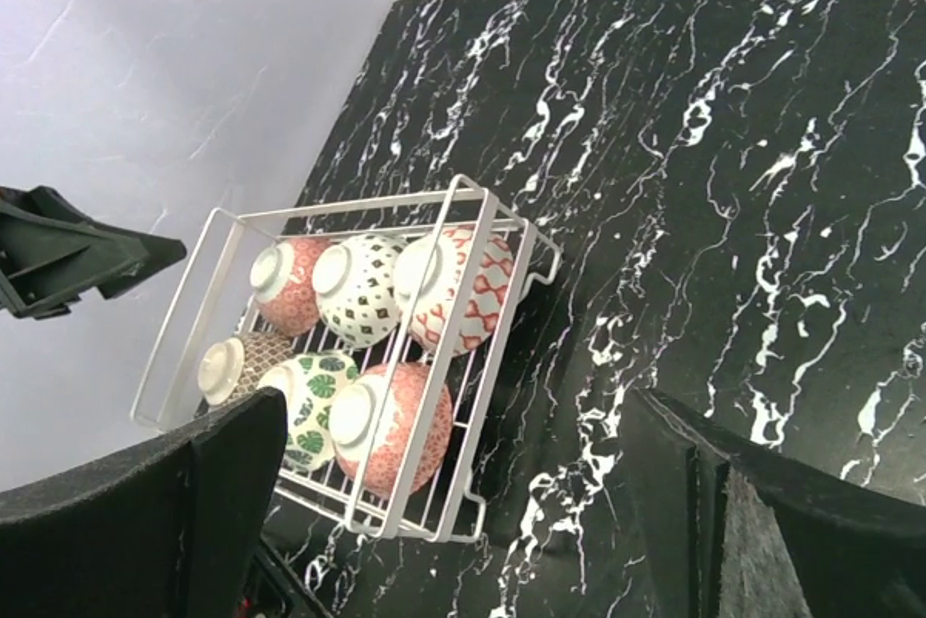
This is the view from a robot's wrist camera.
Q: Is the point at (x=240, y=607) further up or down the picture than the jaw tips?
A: down
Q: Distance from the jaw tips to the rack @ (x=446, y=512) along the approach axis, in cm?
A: ~9.7 centimetres
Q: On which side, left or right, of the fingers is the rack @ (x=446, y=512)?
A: left
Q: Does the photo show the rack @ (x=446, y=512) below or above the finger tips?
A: below
